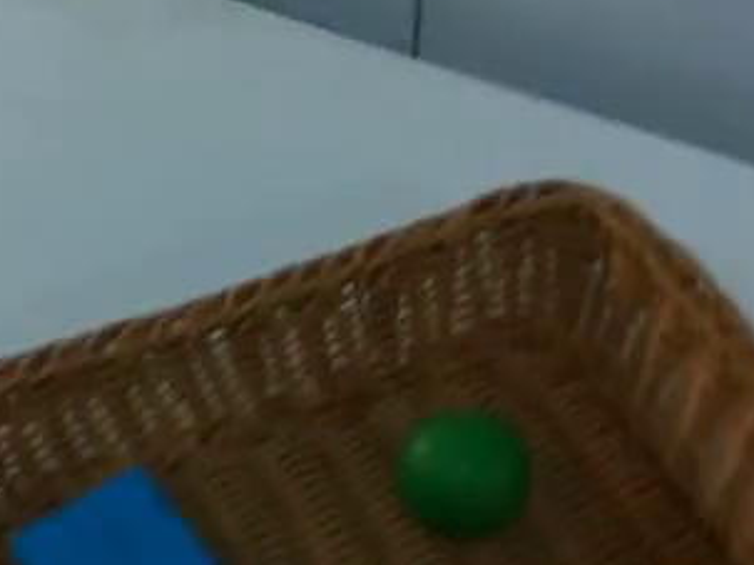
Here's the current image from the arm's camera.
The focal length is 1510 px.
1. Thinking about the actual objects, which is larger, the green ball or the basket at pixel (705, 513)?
the basket
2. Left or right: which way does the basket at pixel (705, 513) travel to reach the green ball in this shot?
left
